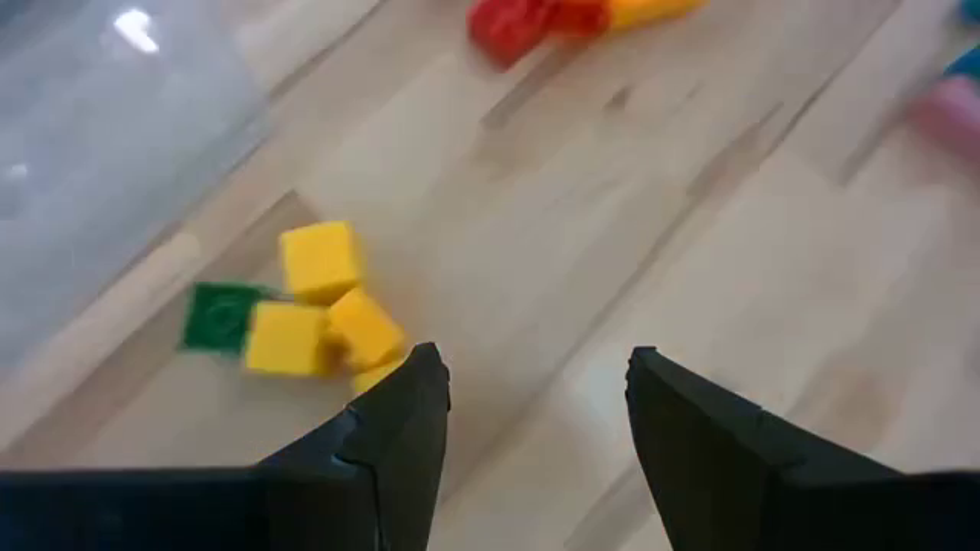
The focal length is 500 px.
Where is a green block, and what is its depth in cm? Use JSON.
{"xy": [222, 300], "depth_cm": 22.5}
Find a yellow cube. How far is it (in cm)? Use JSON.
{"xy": [322, 257], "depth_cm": 22.4}
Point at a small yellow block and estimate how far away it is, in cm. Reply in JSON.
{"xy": [362, 326], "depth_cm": 21.6}
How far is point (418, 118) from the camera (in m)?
0.272
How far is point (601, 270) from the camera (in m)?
0.259
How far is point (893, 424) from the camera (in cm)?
24.8
